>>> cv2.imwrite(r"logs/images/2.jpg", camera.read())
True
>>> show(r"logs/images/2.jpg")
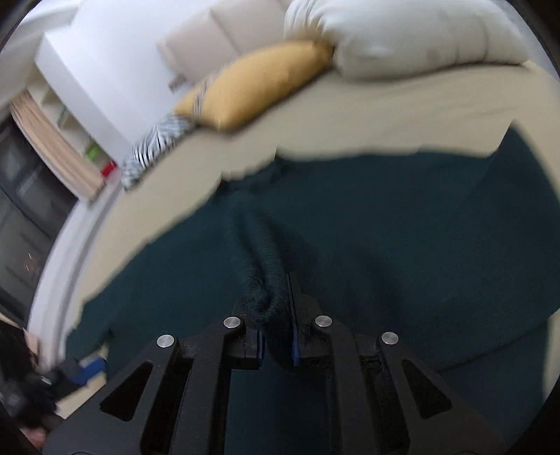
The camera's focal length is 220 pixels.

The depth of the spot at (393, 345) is 6.3 cm.
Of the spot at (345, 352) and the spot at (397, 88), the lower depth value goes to the spot at (345, 352).
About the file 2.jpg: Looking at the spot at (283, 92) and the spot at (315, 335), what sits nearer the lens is the spot at (315, 335).
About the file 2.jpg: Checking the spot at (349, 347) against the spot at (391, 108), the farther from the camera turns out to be the spot at (391, 108).
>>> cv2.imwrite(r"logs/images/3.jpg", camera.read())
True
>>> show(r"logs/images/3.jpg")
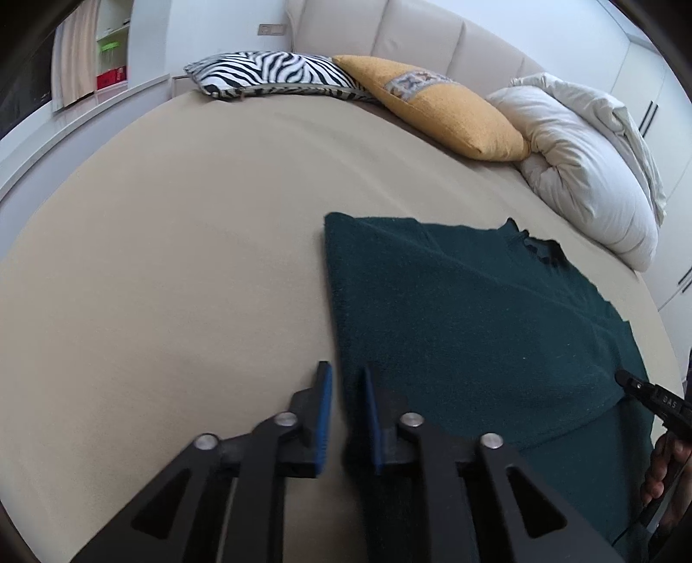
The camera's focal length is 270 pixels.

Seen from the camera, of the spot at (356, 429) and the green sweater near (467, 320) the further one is the green sweater near (467, 320).
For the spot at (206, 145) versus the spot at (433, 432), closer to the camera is the spot at (433, 432).
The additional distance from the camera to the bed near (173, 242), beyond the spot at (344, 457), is 4.1 cm.
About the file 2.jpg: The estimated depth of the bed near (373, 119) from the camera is 33.2 cm.
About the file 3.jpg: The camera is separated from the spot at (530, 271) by 22.1 cm.
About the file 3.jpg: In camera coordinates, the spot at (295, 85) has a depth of 37.1 cm.
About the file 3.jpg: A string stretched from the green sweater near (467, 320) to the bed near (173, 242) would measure 19.2 cm.
